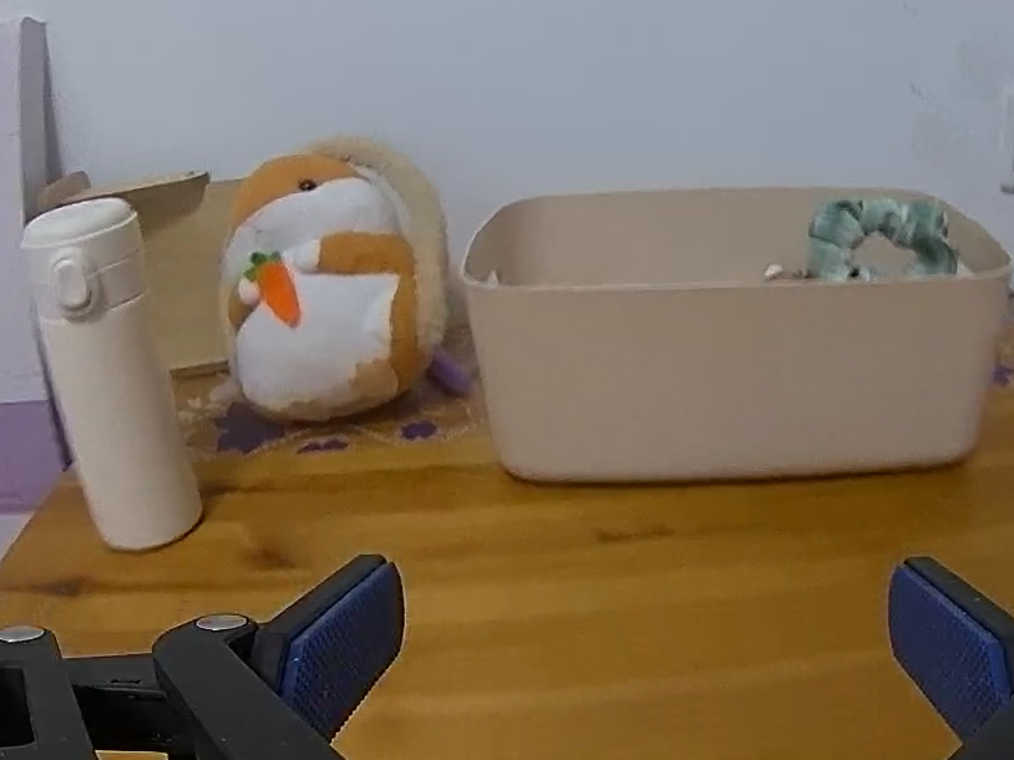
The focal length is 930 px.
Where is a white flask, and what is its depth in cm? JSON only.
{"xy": [110, 381], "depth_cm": 40.3}
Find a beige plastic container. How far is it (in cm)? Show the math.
Location: (739, 381)
Opposite edges: (472, 342), (1006, 324)
Size in pixels = √((1006 − 472)² + (342 − 324)²) = 534 px
Real size ≈ 27.5 cm
Distance = focal length × real size ÷ size in pixels = 930 × 27.5 ÷ 534 = 47.9 cm
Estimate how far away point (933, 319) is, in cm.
44.8
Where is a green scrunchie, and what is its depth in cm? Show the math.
Location: (882, 238)
Opposite edges: (808, 241), (948, 233)
Size in pixels = √((948 − 808)² + (241 − 233)²) = 140 px
Real size ≈ 7.7 cm
Distance = focal length × real size ÷ size in pixels = 930 × 7.7 ÷ 140 = 51.1 cm
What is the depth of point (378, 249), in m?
0.547
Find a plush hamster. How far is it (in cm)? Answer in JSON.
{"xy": [334, 307], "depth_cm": 52.7}
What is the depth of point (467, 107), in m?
0.677
